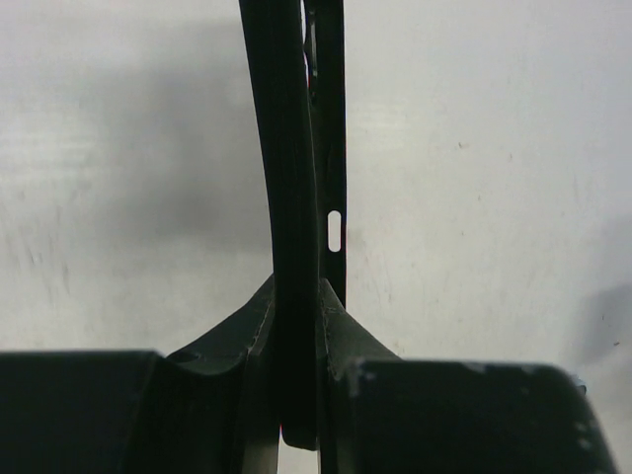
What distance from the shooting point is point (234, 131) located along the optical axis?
20.3 centimetres

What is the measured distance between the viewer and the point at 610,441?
0.459m

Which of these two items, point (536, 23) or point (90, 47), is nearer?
point (90, 47)

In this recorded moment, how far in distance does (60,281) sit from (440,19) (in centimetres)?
25.9

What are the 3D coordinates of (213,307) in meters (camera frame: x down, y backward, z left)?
(0.038, -0.222, 0.057)

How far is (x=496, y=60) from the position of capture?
0.259 metres

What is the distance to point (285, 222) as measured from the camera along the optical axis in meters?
0.099

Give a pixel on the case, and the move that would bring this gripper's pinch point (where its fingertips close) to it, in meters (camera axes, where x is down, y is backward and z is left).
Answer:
(294, 178), offset (-0.032, 0.056, 0.000)

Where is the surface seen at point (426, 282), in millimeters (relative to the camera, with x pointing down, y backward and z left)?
(30, -282, -81)

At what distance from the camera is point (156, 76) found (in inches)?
7.20

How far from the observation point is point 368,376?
0.108 feet

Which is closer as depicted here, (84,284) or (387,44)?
(84,284)

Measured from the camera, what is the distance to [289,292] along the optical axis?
0.340 ft

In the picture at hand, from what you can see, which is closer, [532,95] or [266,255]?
[266,255]

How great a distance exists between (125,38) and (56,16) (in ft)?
0.087

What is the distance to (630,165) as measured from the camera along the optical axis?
0.346 meters

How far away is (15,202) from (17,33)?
2.81 inches
